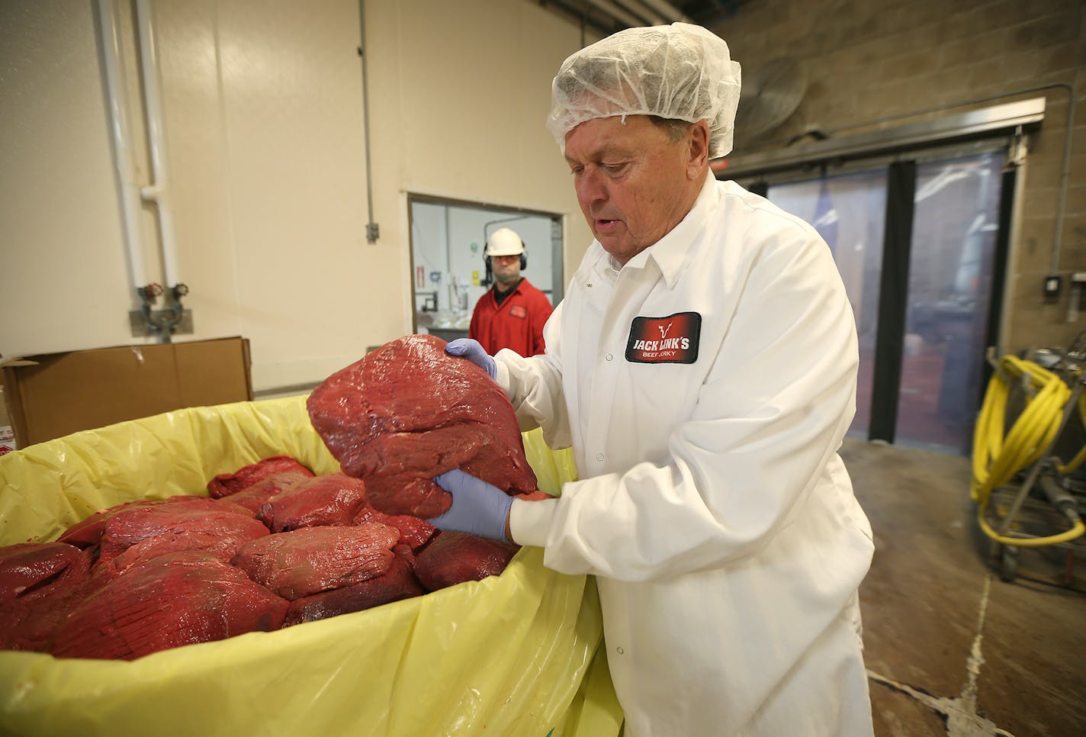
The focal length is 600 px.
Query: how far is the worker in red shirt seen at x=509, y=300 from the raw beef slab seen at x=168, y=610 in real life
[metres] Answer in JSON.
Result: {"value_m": 2.27}
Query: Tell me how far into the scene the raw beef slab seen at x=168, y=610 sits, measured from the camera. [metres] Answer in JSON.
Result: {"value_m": 0.97}
